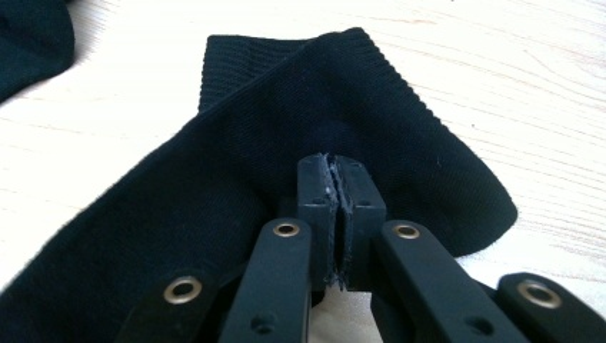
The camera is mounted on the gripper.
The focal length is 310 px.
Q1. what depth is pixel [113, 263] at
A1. 8 centimetres or so.

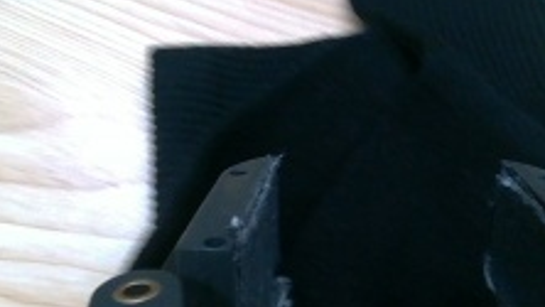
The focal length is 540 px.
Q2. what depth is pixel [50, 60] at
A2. 17 centimetres or so.

